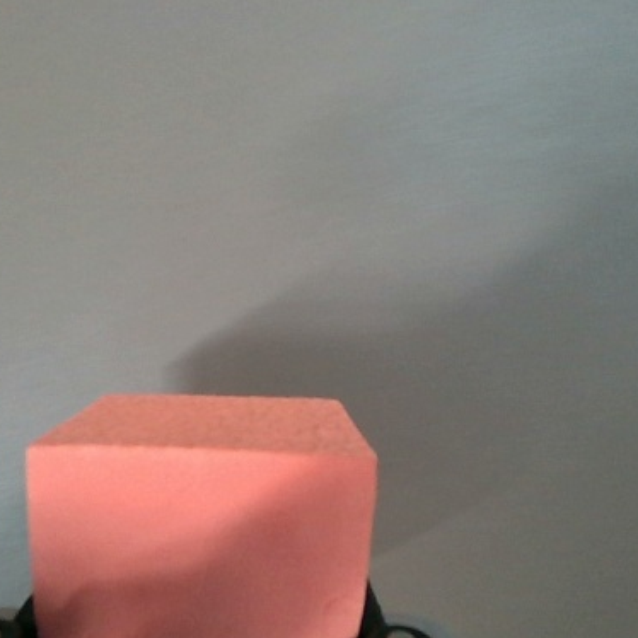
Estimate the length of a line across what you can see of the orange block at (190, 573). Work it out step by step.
Actual span ~ 5.7 cm
Opposite edges: (33, 573), (365, 573)
Span in the image = 365 - 33 = 332 px
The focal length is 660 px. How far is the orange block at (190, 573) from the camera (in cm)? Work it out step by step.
Distance = focal length * actual span / span in the image = 660 * 5.7 / 332 = 11.3 cm
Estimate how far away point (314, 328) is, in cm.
19.6
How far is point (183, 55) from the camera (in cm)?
19.4
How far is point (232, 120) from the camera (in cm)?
19.4
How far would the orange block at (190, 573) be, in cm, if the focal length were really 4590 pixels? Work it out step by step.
Distance = focal length * actual span / span in the image = 4590 * 5.7 / 332 = 78.8 cm
